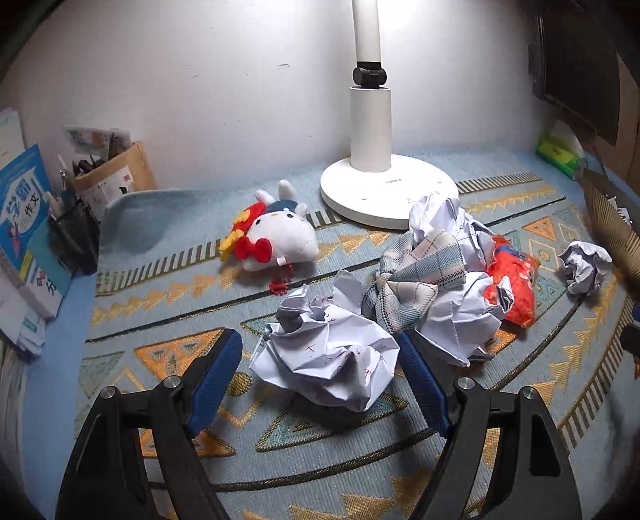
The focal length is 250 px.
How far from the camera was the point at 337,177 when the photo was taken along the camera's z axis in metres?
0.262

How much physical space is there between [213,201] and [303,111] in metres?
0.159

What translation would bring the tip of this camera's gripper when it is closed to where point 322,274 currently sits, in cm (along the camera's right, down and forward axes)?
(0.4, -3.0, 5.8)

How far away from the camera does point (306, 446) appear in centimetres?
10.5

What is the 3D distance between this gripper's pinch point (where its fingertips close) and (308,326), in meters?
0.026

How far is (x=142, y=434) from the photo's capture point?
104 millimetres

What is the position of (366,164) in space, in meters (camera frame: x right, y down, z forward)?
(0.056, -0.118, 0.263)

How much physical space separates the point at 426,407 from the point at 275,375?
0.069 m

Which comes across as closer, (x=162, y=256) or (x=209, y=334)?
(x=209, y=334)

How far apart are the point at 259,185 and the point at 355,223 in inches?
5.76

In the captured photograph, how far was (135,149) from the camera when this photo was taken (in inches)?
7.45

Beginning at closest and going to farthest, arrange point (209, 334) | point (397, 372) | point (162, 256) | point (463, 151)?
point (397, 372) < point (209, 334) < point (162, 256) < point (463, 151)

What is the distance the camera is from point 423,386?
3.13 inches

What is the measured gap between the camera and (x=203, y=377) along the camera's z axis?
7.5cm

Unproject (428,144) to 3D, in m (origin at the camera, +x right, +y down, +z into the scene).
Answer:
(0.180, -0.198, 0.334)

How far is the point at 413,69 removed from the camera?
245 millimetres

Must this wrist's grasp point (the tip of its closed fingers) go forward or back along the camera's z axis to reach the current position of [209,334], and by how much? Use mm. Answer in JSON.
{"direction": "forward", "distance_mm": 29}

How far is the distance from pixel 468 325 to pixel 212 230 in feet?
0.807

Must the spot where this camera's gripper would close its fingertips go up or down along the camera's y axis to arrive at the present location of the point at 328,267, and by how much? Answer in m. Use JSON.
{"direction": "up", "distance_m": 0.035}

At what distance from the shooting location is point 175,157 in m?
0.249

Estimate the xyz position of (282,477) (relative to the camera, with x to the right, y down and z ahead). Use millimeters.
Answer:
(-18, 110, 93)

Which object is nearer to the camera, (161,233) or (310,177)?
(161,233)

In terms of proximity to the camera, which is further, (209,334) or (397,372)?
(209,334)

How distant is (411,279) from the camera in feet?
0.401

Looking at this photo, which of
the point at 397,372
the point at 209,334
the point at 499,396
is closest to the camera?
the point at 499,396

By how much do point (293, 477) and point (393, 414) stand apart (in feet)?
0.209

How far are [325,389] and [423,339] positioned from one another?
4.9 centimetres
